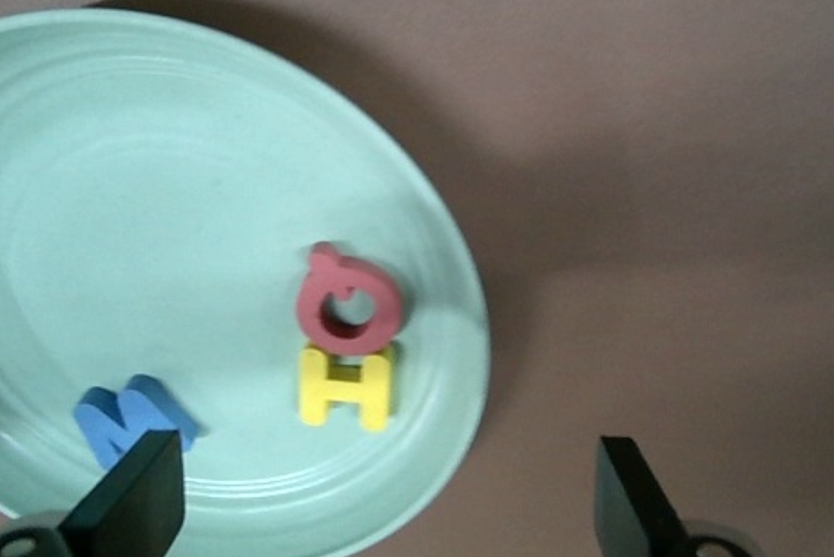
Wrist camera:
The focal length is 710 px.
> Suppose the image is mirrored top-to-bottom; is the red letter at 343,298 then positioned lower in it than the blue letter at 131,418?
Yes
> Which border of the frame, right or left, lies furthest from the mint green plate at 122,216?
Right
> Is the x-value of the red letter at 343,298 larger than that of the blue letter at 131,418 in the image?
Yes
